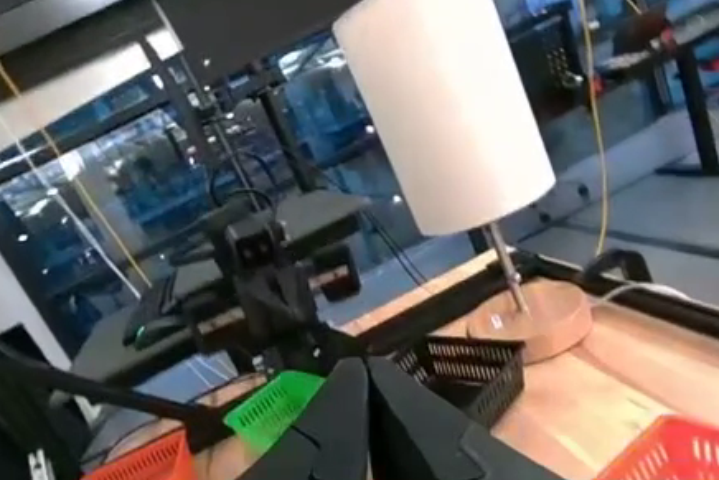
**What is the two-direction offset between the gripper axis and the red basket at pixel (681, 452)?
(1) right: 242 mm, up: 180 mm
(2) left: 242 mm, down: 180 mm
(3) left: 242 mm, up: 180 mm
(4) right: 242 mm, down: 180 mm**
4

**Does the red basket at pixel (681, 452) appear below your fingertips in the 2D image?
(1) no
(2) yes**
2

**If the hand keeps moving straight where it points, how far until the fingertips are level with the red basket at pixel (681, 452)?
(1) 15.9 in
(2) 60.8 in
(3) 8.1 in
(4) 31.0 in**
3

